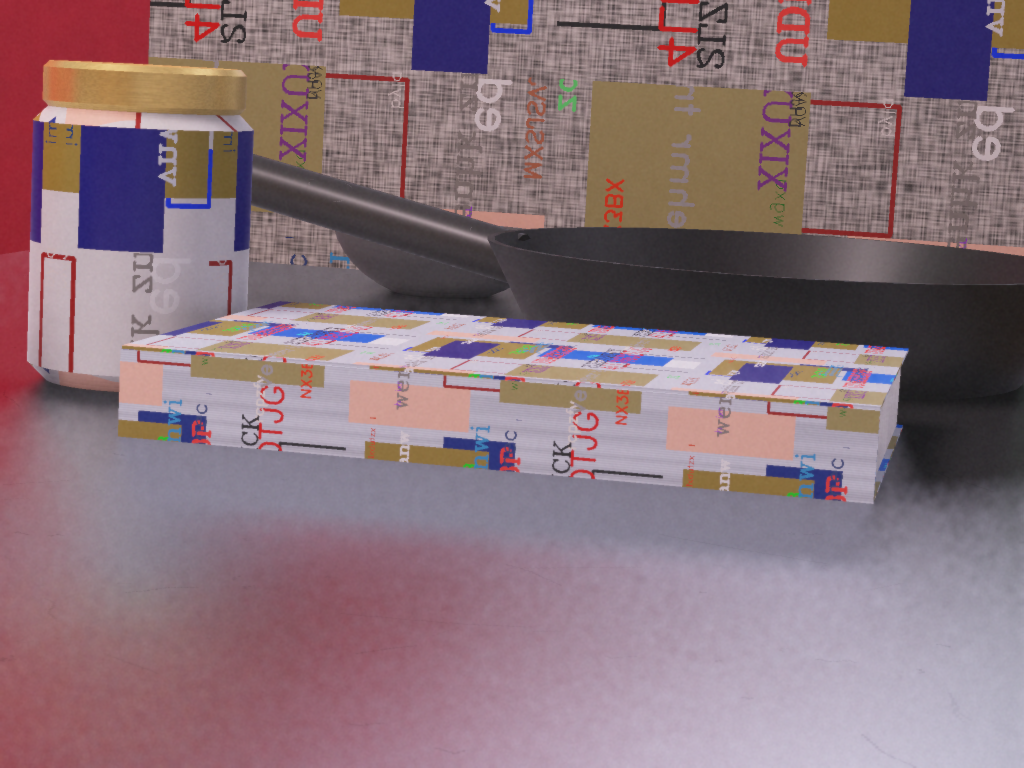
the jar @ x=134, y=211 camera distance:
768 millimeters
est. distance the book @ x=524, y=397 to the pan @ x=918, y=318:
226 millimeters
distant one of the spot at x=398, y=307, the spot at x=1015, y=223:
the spot at x=1015, y=223
viewer distance to the pan @ x=918, y=318:
842 millimeters
the book @ x=524, y=397 camera range:
666 millimeters
